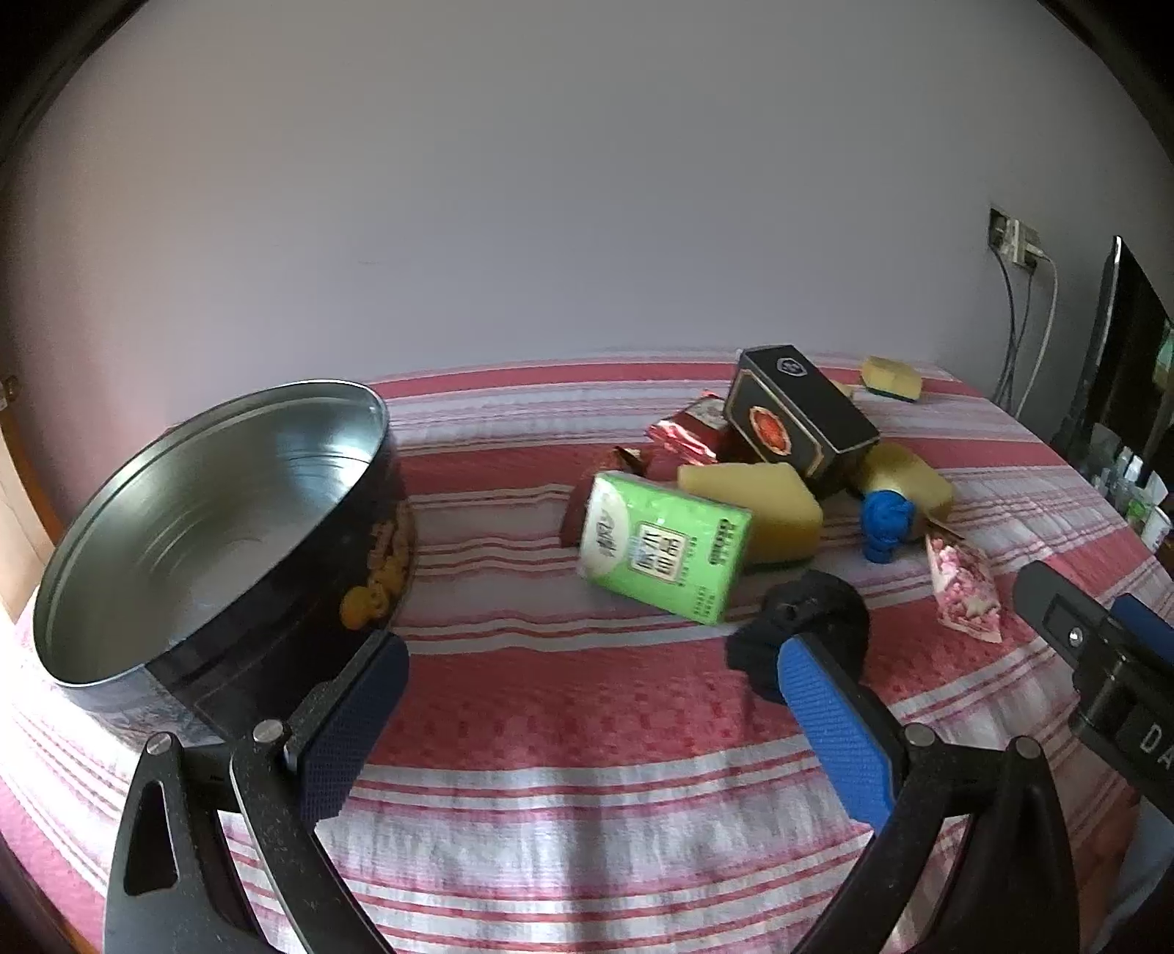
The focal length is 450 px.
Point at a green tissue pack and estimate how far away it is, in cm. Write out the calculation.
Location: (666, 548)
Edge pixels: (585, 524), (737, 570)
Span in pixels = sqrt((737 - 585)^2 + (570 - 524)^2) = 159 px
Actual span ≈ 7.0 cm
Distance from the camera = focal length * actual span / span in pixels = 450 * 7.0 / 159 = 19.8 cm
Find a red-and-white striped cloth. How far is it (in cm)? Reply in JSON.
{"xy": [572, 780], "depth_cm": 14.0}
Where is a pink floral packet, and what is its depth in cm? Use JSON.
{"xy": [960, 568], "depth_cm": 18.3}
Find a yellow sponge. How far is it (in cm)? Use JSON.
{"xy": [886, 376], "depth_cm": 42.2}
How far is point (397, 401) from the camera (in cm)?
41.3
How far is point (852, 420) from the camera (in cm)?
24.3
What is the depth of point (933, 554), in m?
0.203
